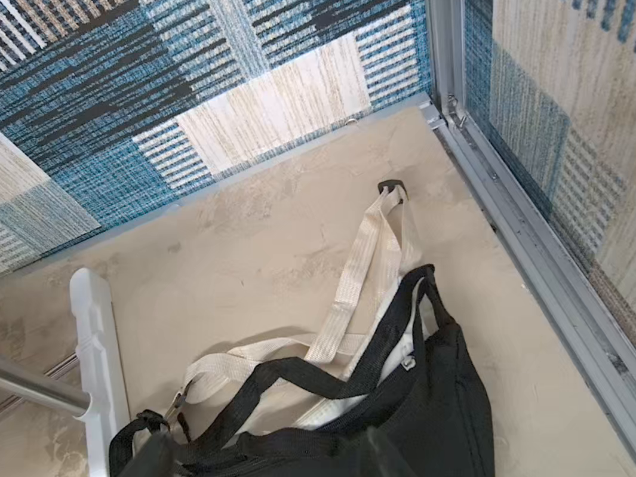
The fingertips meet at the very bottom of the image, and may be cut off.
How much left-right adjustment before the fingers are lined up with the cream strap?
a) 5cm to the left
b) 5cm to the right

a) 5cm to the left

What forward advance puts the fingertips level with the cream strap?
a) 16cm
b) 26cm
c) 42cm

b) 26cm

